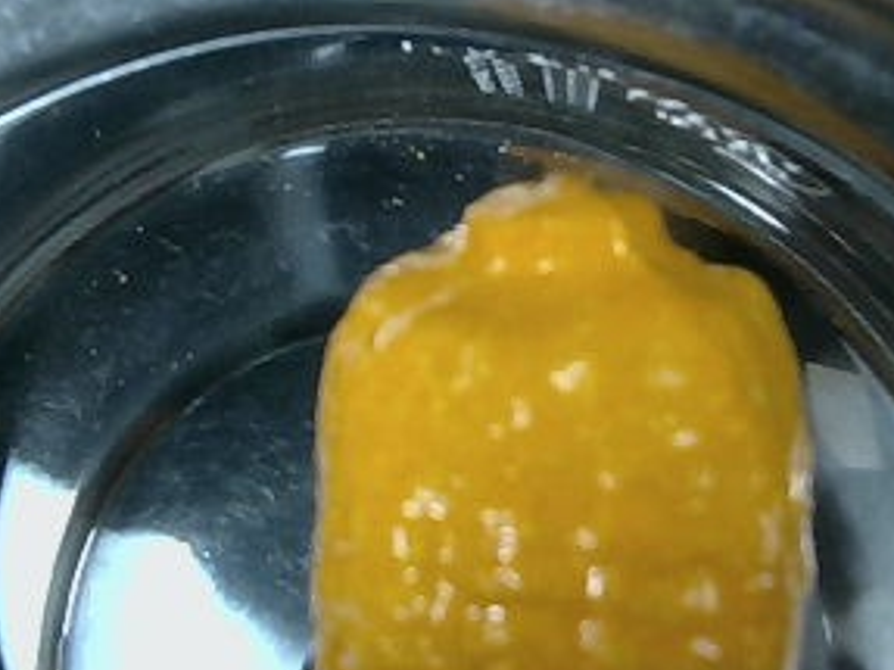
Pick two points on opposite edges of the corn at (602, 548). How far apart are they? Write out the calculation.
Actual span ~ 4.3 cm
Endpoints: (316, 548), (808, 548)
Span in pixels = 808 - 316 = 492 px
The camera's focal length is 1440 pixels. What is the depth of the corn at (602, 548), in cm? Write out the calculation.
Depth = focal length * actual span / span in pixels = 1440 * 4.3 / 492 = 12.6 cm
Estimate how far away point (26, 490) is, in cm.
24.5
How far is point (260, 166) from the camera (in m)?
0.23
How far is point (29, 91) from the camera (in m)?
0.18
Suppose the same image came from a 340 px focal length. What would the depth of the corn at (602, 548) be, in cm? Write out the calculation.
Depth = focal length * actual span / span in pixels = 340 * 4.3 / 492 = 3.0 cm
